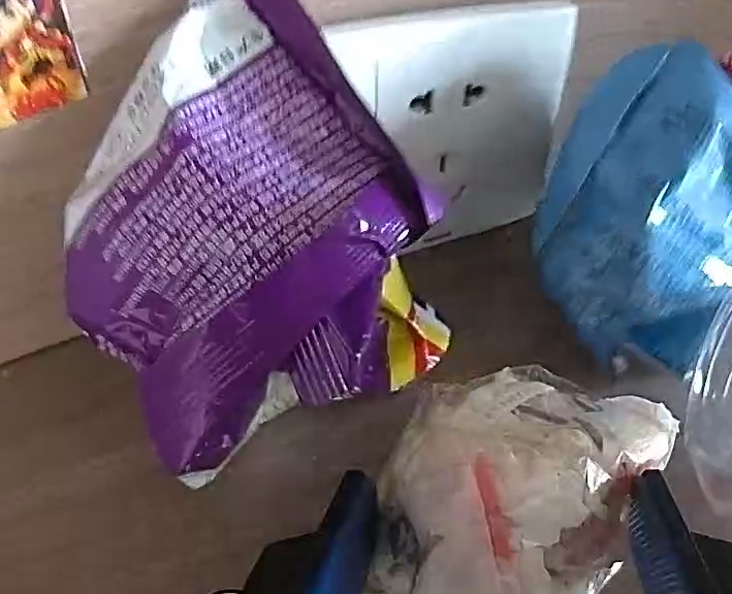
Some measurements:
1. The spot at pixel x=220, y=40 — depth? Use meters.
0.13 meters.
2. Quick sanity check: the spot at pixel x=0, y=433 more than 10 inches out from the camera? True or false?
False.
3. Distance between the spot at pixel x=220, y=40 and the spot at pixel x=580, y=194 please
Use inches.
4 inches.
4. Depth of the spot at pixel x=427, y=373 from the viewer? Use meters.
0.18 meters.
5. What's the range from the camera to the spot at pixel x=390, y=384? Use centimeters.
17 centimeters.
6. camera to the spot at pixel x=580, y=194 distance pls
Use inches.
6 inches.
